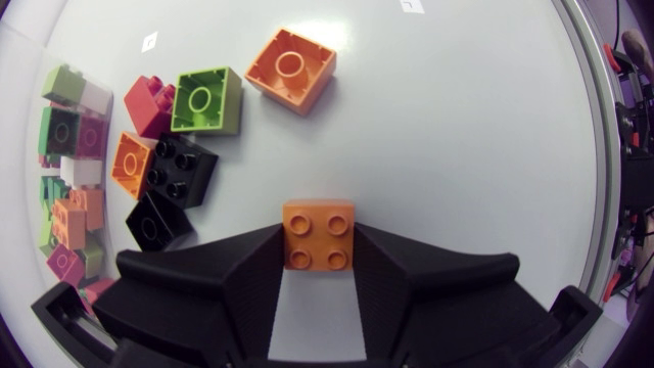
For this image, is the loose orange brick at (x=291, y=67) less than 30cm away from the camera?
Yes

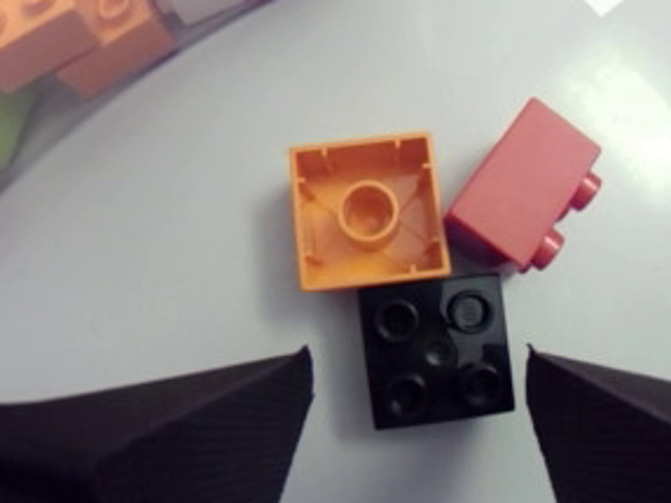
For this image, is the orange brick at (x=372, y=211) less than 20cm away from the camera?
Yes

